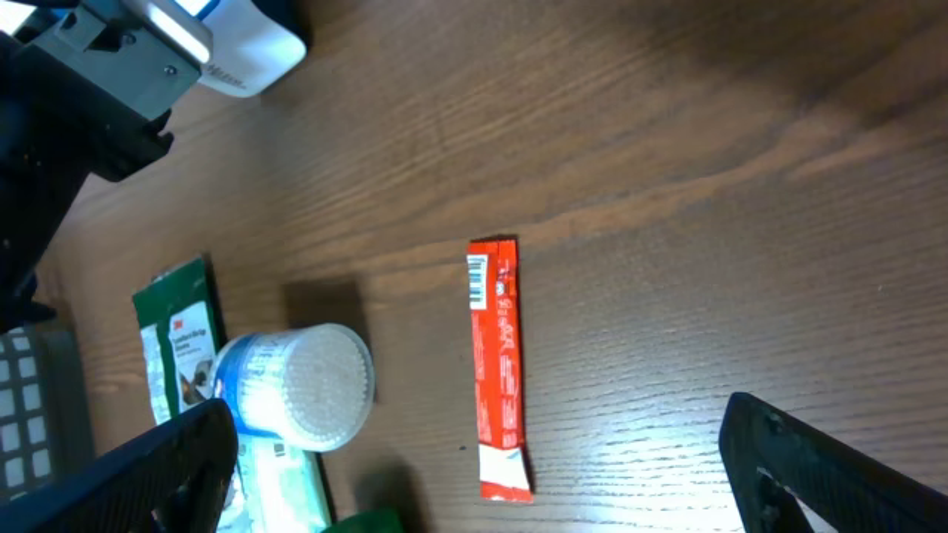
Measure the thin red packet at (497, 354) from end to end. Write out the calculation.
Physical span ≈ 15.7 cm
Edges: (491, 242), (507, 500)
Apparent span = sqrt((507 - 491)^2 + (500 - 242)^2) = 258 px
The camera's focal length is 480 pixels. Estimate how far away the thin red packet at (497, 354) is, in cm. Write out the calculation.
Distance from the camera = focal length * physical span / apparent span = 480 * 15.7 / 258 = 29.2 cm
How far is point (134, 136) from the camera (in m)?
0.265
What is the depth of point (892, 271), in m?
0.201
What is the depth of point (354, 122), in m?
0.345
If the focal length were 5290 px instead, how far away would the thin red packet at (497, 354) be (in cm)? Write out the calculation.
Distance from the camera = focal length * physical span / apparent span = 5290 * 15.7 / 258 = 321.9 cm
